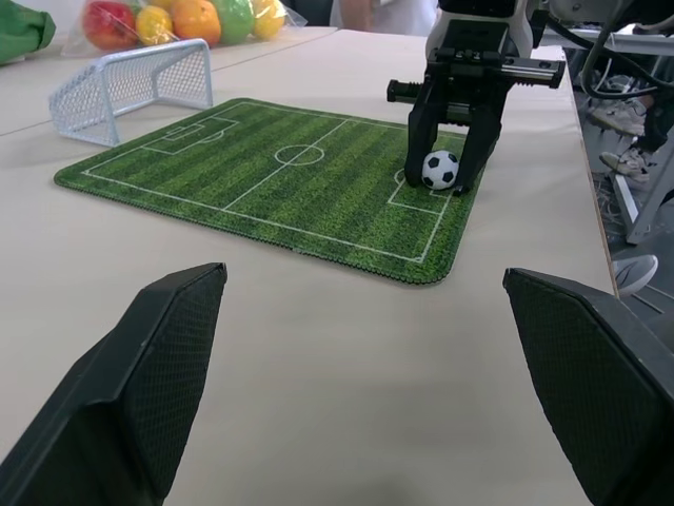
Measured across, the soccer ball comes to 2 centimeters.
